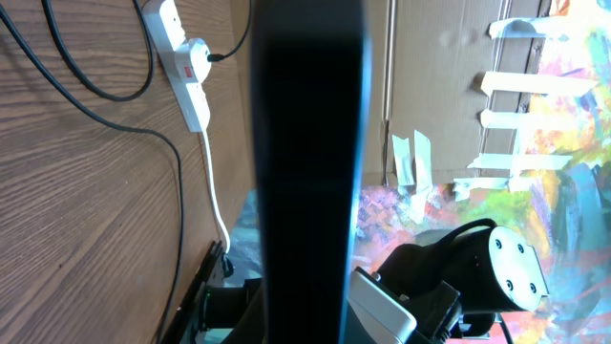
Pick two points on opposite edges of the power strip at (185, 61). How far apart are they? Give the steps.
Real span ≈ 7.0 cm
Edges: (165, 70), (209, 52)
Apparent span = √((209 − 165)² + (70 − 52)²) = 48 px
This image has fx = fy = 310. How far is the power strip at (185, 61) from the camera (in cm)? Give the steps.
Distance = focal length × real span ÷ apparent span = 310 × 7.0 ÷ 48 = 45.2 cm
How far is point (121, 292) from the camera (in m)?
0.34
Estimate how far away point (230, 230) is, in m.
0.75
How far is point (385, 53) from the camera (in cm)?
89.2
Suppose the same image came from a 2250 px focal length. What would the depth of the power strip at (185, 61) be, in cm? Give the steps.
Distance = focal length × real span ÷ apparent span = 2250 × 7.0 ÷ 48 = 328.1 cm
